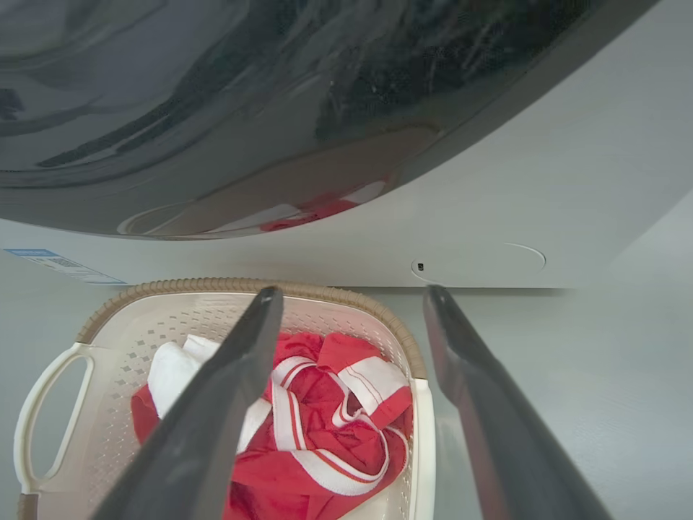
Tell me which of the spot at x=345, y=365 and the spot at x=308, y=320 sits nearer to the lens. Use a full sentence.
In the comparison between the spot at x=345, y=365 and the spot at x=308, y=320, the closer to the camera is the spot at x=345, y=365.
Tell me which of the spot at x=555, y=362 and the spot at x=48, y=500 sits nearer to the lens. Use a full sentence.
In the comparison between the spot at x=555, y=362 and the spot at x=48, y=500, the closer to the camera is the spot at x=48, y=500.
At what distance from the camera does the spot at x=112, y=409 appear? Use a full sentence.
The spot at x=112, y=409 sits 12.2 in from the camera.
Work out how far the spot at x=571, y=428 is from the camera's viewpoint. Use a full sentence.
The spot at x=571, y=428 appears at a camera distance of 12.1 in.
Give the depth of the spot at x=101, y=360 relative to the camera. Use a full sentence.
The spot at x=101, y=360 is at a depth of 12.1 in.
